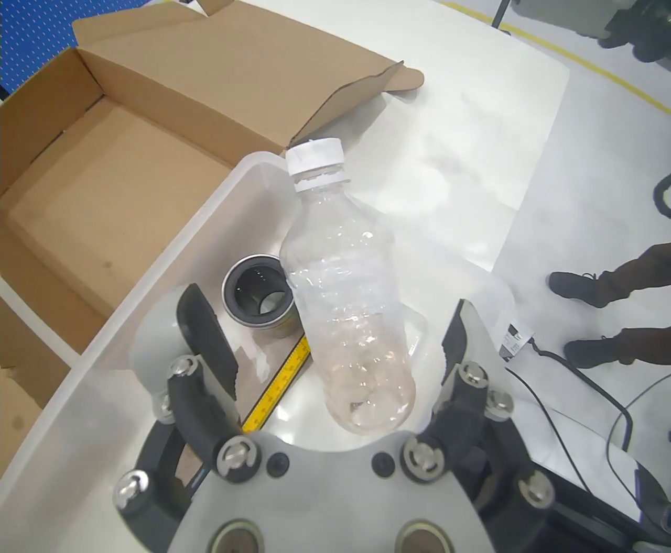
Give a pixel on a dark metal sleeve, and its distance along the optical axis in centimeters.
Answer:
[256, 298], 20.8 centimeters

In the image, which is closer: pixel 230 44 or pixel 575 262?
pixel 230 44

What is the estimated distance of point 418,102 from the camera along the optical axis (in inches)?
12.47

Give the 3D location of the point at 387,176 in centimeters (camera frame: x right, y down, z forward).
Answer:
(6.5, -12.6, 28.3)

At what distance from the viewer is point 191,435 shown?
0.223ft

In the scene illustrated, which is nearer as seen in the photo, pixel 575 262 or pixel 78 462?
pixel 78 462

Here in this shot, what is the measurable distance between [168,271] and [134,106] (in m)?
0.291

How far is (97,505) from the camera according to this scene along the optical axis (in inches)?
7.34

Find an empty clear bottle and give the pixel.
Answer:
[346, 313]

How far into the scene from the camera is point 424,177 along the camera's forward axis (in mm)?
284

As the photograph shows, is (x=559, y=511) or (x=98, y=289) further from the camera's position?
(x=559, y=511)

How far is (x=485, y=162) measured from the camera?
0.294m

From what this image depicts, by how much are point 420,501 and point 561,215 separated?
1522 millimetres

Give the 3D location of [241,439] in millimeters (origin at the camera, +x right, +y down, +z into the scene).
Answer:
(-22, 38, 62)

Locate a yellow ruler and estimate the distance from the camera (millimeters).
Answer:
[278, 385], 204 millimeters

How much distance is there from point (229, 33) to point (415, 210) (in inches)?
13.79

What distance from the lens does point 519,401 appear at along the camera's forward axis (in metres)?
0.611

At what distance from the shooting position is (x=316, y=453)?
61mm

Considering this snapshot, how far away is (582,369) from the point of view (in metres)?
0.892

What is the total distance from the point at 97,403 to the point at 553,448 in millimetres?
828
